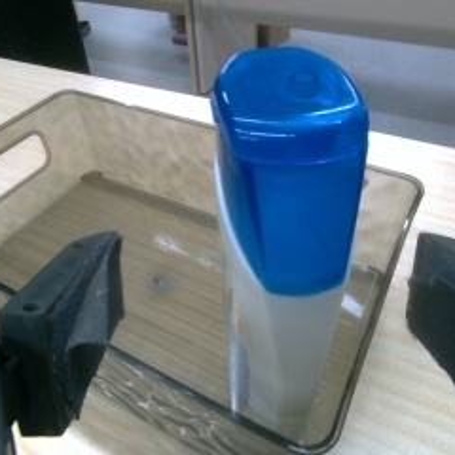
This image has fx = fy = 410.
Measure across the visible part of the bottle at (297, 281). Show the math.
Actual span ~ 11.6 cm
Endpoints: (286, 47), (304, 430)
Span in pixels = sqrt((304 - 286)**2 + (430 - 47)**2) = 383 px
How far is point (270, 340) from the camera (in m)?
0.11
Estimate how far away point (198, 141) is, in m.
0.29
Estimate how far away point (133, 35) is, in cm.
237.0
